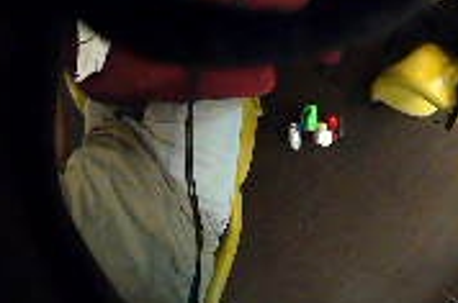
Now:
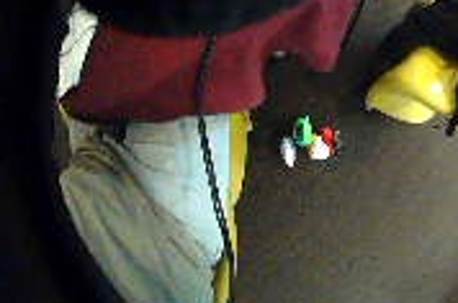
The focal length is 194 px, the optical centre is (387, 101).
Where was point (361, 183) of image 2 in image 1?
[362, 171]
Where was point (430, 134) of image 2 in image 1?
[431, 128]
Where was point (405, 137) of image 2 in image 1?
[406, 129]
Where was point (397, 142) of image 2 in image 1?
[399, 134]
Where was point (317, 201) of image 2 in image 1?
[319, 186]
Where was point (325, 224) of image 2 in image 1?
[325, 209]
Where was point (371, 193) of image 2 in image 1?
[371, 182]
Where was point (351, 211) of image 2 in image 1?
[351, 198]
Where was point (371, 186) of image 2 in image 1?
[372, 174]
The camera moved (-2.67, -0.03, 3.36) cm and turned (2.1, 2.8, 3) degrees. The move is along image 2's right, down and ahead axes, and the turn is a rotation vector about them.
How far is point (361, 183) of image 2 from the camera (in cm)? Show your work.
Same point in image 1: (362, 171)
Lens distortion: small
With the camera's turn undone = (362, 171) rotated by (-2.1, -2.8, -3) degrees = (356, 181)
Disparity in x = 356 − 361 = -5 px, too small to triangulate
Depth ≈ 92.5 cm
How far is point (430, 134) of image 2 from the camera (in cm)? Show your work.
Same point in image 1: (431, 128)
Lens distortion: small
With the camera's turn undone = (431, 128) rotated by (-2.1, -2.8, -3) degrees = (423, 133)
Disparity in x = 423 − 430 = -7 px, too small to triangulate
Depth ≈ 109.2 cm
